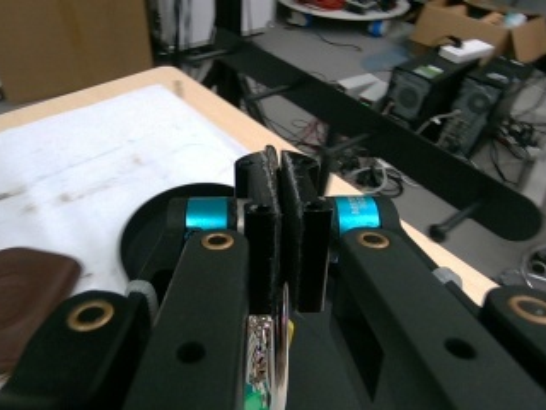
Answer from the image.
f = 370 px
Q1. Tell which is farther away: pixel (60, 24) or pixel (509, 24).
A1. pixel (509, 24)

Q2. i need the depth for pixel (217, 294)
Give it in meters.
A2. 0.06

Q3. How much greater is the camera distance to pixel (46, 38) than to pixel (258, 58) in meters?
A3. 1.29

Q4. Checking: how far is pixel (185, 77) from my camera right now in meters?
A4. 0.67

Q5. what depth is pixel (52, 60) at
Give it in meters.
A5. 1.61

